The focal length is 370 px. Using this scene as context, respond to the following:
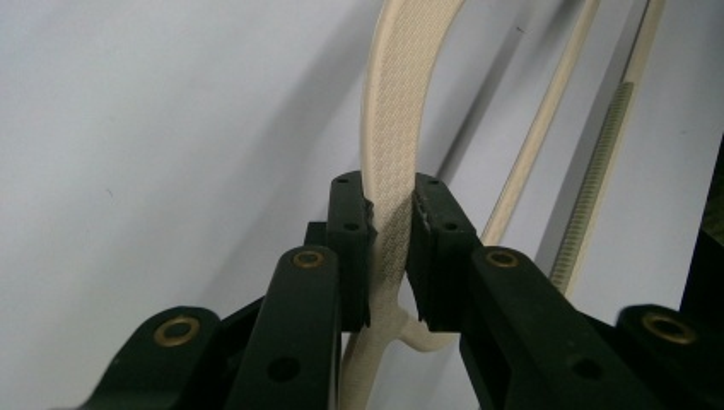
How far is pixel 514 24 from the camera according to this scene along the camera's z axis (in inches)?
7.10

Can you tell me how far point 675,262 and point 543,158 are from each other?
7.8 cm

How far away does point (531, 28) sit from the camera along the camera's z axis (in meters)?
0.182

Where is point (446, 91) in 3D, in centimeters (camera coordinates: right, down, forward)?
(3.7, -5.0, 16.3)

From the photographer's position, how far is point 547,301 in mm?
62

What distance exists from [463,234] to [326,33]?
0.118 m

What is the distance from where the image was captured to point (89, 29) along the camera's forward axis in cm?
13.9

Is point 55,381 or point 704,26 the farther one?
point 704,26

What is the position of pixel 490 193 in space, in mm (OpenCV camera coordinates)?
(54, -5, 157)

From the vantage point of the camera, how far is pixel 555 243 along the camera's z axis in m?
0.157

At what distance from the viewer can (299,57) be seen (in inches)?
6.03

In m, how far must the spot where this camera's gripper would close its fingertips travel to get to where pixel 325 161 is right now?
0.044

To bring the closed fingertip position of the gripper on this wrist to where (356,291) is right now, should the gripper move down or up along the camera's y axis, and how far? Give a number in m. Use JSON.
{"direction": "down", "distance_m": 0.023}

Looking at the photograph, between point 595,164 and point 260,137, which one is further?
point 595,164

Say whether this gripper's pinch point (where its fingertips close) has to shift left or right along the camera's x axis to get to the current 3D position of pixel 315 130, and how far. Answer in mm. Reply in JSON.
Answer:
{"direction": "left", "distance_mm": 23}

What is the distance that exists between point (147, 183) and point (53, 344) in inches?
2.25

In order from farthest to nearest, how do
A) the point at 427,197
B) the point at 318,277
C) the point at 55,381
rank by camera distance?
the point at 55,381 → the point at 427,197 → the point at 318,277

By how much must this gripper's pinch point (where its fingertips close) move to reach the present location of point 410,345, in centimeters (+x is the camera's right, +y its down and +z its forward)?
(1.2, 5.3, 2.1)

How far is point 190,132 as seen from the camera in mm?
138

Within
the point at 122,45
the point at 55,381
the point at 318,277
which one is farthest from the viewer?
the point at 122,45

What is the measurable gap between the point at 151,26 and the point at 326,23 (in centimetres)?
7.0

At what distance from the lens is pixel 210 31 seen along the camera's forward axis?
0.148 m

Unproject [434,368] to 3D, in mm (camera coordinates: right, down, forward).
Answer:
(26, 59, 133)

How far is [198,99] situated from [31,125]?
2.18 inches

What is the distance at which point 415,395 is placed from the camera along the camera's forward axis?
13.2 centimetres

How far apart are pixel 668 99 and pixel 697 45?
0.045m
